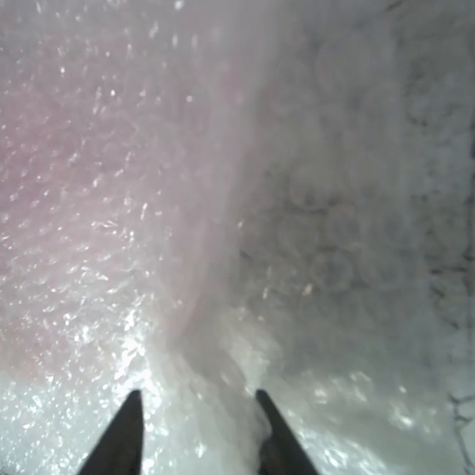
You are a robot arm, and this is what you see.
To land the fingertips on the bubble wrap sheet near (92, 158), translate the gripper 4.0 cm left, 6.2 cm up and 4.9 cm forward.
